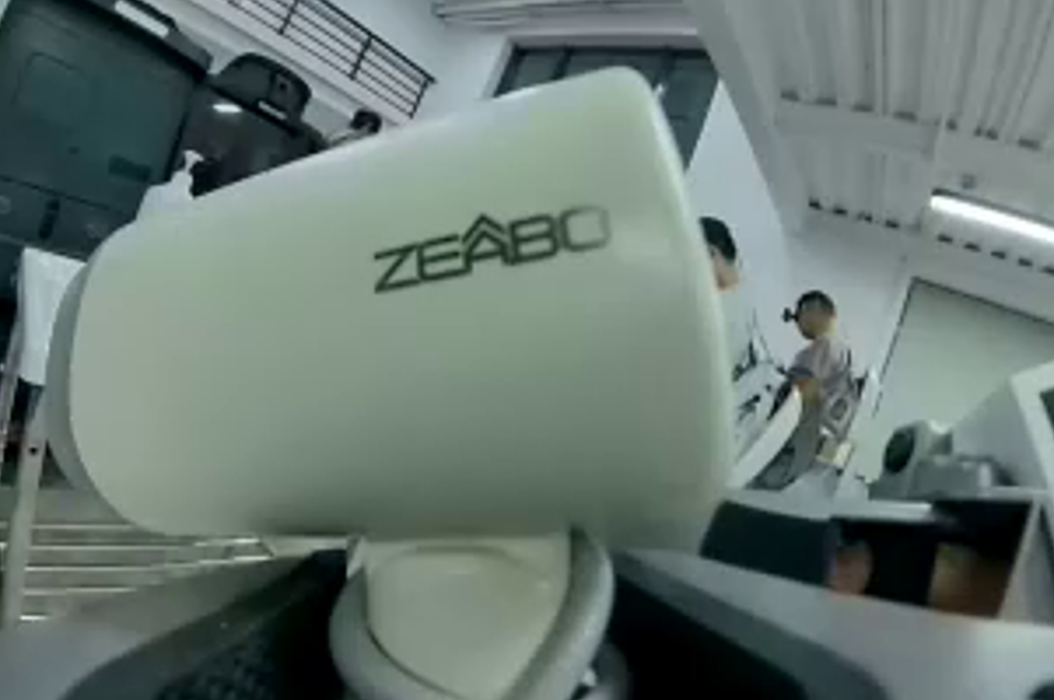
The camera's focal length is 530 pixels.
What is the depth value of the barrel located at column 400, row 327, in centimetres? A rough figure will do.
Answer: about 8 centimetres
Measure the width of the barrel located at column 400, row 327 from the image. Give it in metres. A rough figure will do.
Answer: about 0.07 metres
